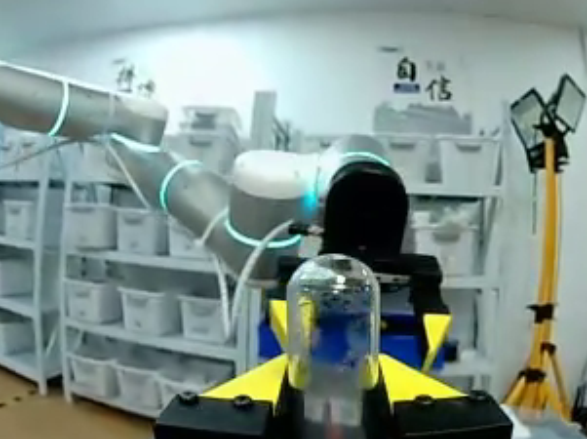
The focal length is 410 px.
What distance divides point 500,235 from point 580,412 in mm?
1323

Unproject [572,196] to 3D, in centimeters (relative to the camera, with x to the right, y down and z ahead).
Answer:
(168.4, -13.7, 208.6)

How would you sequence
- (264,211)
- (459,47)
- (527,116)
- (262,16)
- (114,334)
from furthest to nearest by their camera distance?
1. (262,16)
2. (459,47)
3. (114,334)
4. (527,116)
5. (264,211)

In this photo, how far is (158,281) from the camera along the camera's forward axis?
2.519 m

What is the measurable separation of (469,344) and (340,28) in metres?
2.109

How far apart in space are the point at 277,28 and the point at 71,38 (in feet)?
6.071

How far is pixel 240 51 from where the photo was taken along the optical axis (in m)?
2.577

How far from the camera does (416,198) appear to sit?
1.954 meters

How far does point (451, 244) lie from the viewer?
1.712 metres

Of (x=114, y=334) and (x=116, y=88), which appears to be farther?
(x=116, y=88)

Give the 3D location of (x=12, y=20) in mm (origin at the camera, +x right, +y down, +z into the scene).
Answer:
(-2365, -1587, 2510)

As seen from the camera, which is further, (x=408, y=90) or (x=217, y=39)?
(x=217, y=39)

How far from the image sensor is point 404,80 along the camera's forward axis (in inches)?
92.27

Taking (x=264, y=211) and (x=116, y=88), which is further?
(x=116, y=88)

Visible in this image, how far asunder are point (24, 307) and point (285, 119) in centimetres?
207.5

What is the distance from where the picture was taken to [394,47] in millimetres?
2369

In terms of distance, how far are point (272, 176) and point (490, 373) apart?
5.624 feet

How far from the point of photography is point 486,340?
1.994m

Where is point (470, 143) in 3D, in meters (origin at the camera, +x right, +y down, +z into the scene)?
(0.810, -0.351, 1.745)

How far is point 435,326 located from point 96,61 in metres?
3.350

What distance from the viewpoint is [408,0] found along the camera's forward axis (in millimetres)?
2252

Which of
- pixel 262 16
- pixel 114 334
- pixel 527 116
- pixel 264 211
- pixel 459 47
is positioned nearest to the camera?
pixel 264 211

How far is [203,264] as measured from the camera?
197.8 centimetres
